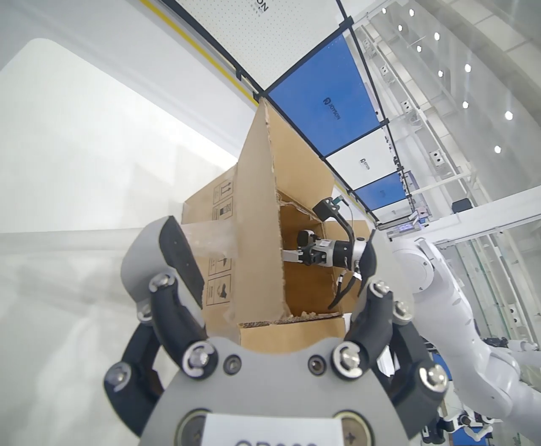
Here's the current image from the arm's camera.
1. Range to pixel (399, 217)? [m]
5.60
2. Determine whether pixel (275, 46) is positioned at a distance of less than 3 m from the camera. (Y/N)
Y
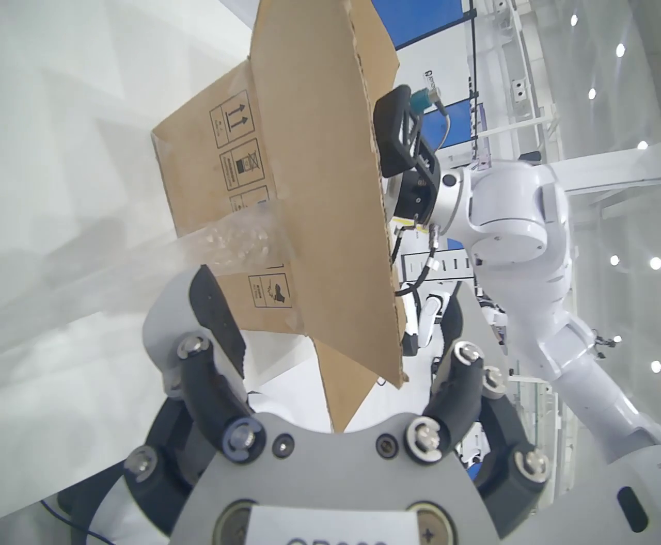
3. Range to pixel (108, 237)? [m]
0.23
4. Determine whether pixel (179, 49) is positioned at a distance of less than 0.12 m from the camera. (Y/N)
N
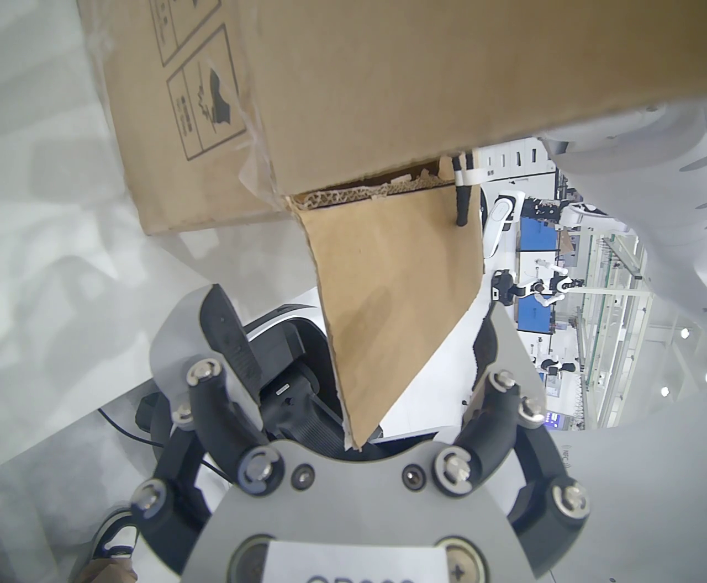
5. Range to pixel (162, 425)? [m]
0.53
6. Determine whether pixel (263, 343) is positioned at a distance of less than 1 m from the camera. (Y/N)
Y
